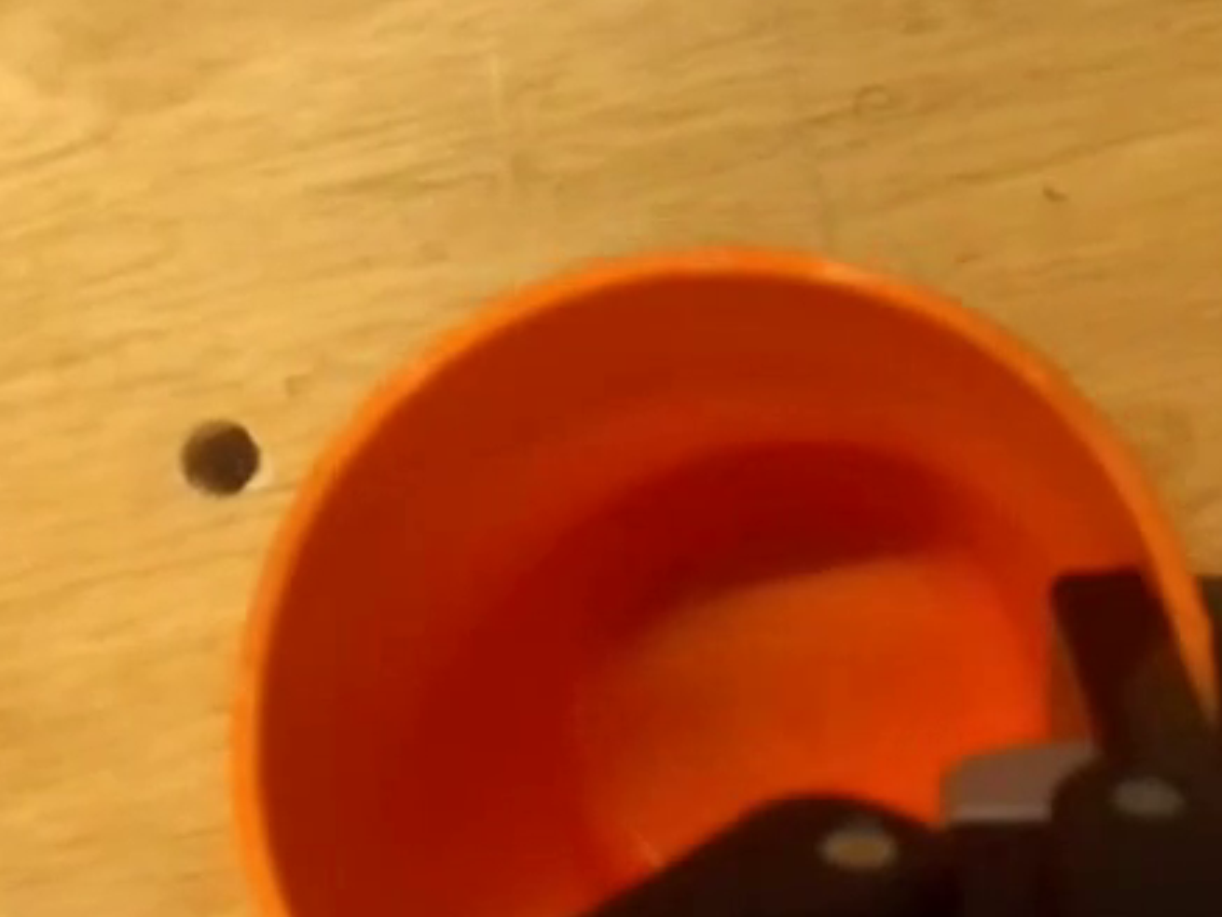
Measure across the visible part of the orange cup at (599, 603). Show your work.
Actual size ~ 7.1 cm
Edge pixels: (236, 756), (1084, 400)
Size in pixels = sqrt((1084 - 236)**2 + (756 - 400)**2) = 920 px
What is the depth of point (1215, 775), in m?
0.132
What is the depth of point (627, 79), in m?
0.251
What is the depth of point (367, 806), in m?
0.174
